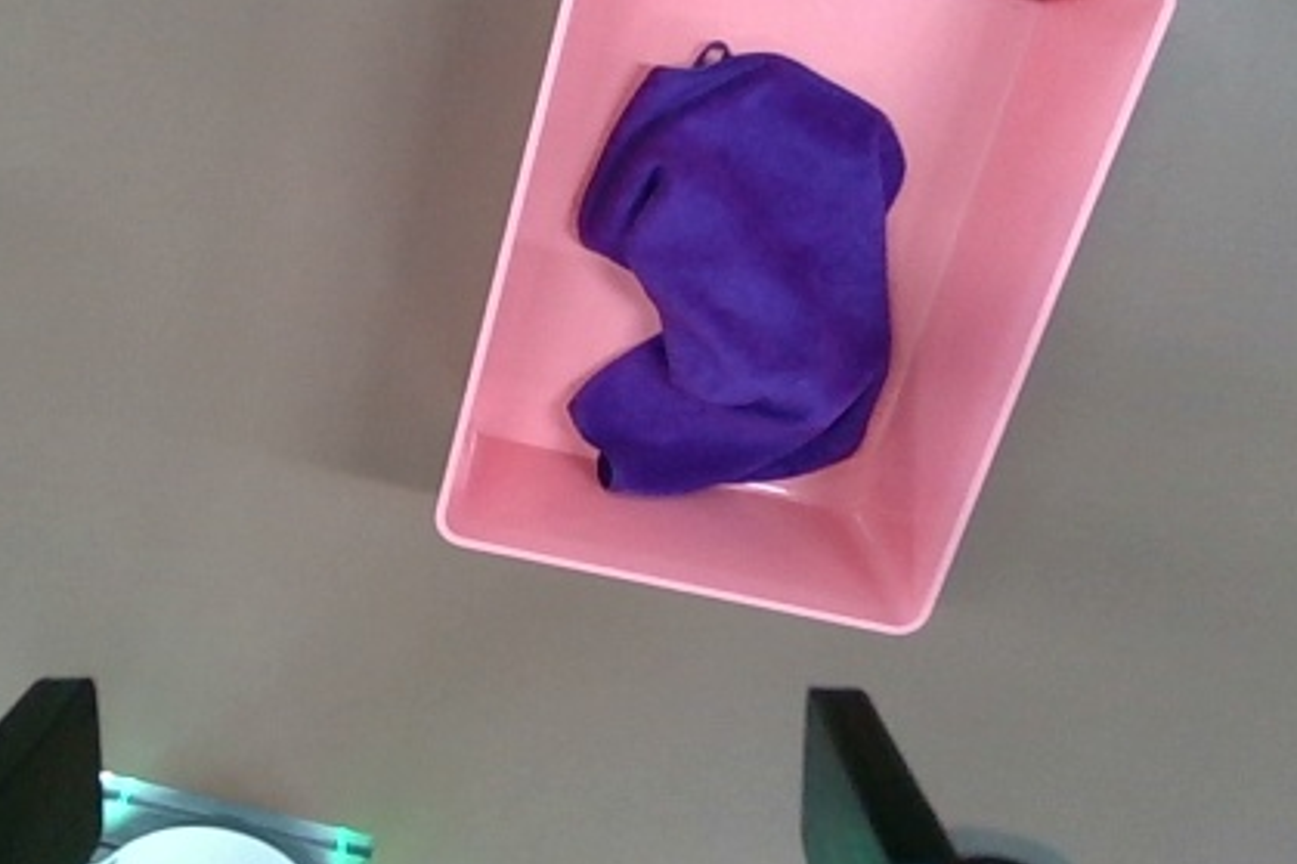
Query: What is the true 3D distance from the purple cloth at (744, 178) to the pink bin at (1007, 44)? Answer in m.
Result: I get 0.147 m.
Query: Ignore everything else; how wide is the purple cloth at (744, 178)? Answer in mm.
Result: Something like 137 mm.
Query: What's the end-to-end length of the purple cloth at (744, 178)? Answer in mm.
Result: Estimated 223 mm.
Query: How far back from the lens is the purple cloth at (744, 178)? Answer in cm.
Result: I'd estimate 58.6 cm.
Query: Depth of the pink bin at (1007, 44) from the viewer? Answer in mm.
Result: Around 590 mm.
